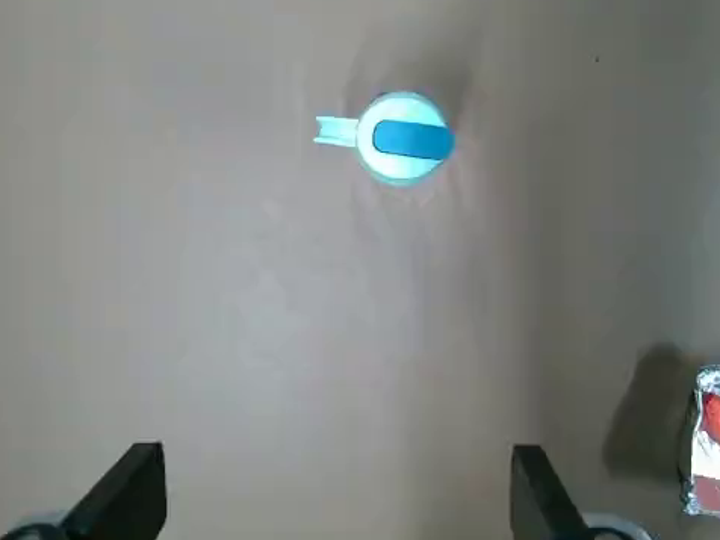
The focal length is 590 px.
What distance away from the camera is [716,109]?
55.4cm

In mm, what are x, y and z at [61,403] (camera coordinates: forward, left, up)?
(654, 330, -147)

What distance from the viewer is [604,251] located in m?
0.588

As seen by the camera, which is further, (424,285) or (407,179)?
(424,285)

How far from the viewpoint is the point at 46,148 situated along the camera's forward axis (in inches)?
23.59

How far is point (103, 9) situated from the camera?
1.867 feet

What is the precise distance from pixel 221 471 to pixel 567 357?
398 mm

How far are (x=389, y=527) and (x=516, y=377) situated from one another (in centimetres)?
22.4

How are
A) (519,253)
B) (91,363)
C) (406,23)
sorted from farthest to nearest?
(91,363) → (519,253) → (406,23)

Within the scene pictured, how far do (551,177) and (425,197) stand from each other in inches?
4.95

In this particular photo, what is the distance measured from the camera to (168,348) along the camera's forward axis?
0.634 meters

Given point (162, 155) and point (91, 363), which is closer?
point (162, 155)

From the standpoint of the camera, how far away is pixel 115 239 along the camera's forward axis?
0.614 meters

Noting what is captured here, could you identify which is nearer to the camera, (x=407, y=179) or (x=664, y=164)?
(x=407, y=179)

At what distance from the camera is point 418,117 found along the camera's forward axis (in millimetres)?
388

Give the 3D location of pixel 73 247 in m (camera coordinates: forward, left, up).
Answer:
(0.618, 0.300, 0.024)

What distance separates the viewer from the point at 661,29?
543mm

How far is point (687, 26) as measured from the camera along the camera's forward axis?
1.776 ft

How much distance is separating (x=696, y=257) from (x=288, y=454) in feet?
1.565

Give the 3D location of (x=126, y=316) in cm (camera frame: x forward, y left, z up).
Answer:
(63.0, 24.9, -5.0)

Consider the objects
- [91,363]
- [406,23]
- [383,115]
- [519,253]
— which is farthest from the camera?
[91,363]

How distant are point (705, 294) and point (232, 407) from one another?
512 mm

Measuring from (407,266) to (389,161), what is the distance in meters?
0.224
